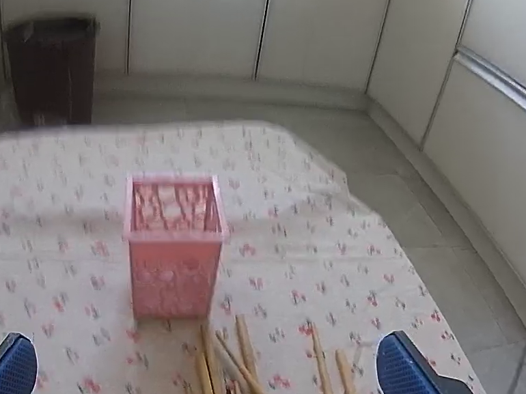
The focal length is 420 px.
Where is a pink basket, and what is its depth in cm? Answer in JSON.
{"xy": [173, 270], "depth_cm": 32.1}
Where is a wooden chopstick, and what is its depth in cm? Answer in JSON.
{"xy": [339, 356], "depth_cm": 34.1}
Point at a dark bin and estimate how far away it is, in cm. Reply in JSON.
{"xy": [51, 50], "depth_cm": 87.6}
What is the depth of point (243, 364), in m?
0.325
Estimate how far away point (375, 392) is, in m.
0.317
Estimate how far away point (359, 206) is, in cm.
52.4
